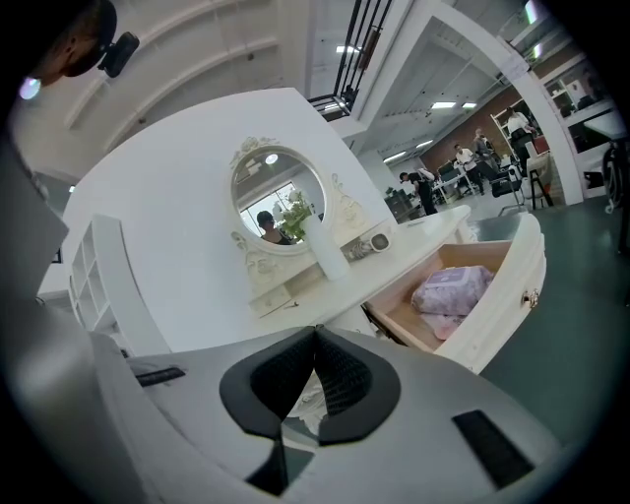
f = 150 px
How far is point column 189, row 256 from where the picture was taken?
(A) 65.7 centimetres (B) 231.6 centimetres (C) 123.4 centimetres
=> (A)
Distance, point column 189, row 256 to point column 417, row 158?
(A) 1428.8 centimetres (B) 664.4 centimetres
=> (B)
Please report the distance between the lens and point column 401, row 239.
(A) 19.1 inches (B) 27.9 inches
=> (A)
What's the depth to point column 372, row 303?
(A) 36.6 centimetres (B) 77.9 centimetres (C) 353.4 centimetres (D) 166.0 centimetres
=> (A)
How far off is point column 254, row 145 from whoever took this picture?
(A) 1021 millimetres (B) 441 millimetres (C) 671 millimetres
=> (C)
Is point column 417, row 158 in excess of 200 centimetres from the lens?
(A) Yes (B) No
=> (A)
